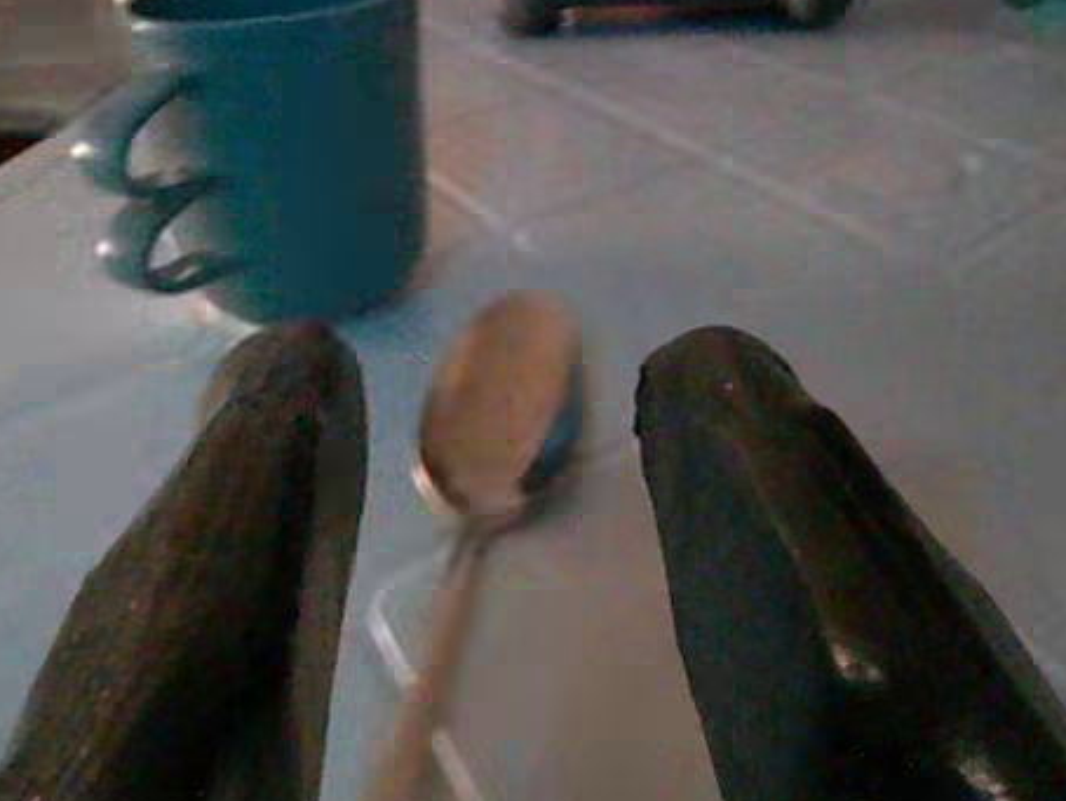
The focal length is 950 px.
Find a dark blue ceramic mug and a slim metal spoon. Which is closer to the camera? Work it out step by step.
Dark blue ceramic mug: at (280, 142), depth ≈ 23.0 cm
Slim metal spoon: at (480, 470), depth ≈ 20.1 cm
Depths: 20.1 < 23.0
Closer to the camera: slim metal spoon
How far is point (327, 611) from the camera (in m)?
0.075
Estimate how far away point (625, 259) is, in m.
0.308
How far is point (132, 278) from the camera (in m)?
0.232
